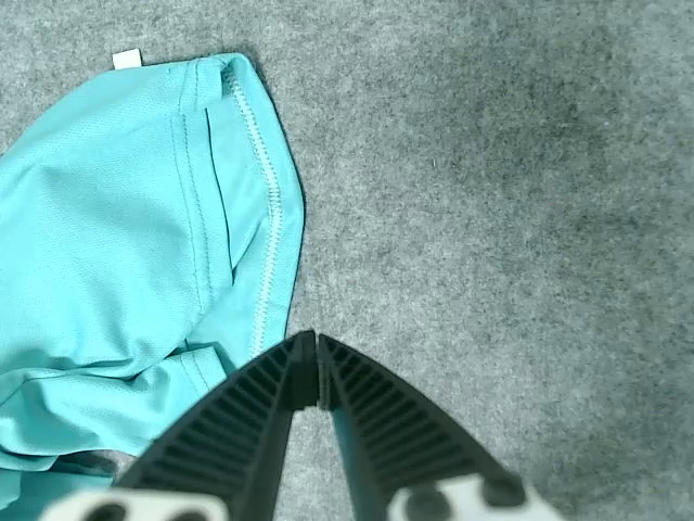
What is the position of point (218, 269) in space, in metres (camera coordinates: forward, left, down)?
(0.212, 0.051, 0.006)

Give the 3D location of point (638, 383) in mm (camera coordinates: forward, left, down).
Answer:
(235, -142, 60)

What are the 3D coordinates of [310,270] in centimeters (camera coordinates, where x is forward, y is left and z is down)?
(22.3, 1.2, 0.7)

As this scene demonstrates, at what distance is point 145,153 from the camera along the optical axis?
0.668 feet

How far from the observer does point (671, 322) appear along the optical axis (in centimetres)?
22.5

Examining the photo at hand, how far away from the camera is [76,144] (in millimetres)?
201

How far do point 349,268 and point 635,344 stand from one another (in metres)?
0.137

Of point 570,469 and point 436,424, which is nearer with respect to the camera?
point 436,424

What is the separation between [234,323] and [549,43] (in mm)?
172

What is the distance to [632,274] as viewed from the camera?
0.219 metres

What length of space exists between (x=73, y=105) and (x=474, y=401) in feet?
0.723

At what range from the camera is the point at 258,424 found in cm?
9.7

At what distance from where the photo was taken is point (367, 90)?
0.659ft

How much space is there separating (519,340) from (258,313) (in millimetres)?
121

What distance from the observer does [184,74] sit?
0.636ft

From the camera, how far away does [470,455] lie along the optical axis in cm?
8.5

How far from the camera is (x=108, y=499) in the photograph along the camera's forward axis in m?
0.073

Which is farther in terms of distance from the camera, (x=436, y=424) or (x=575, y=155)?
(x=575, y=155)

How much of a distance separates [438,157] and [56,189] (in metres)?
0.158

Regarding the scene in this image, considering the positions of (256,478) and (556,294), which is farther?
(556,294)

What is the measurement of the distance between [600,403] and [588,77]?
15.0 cm
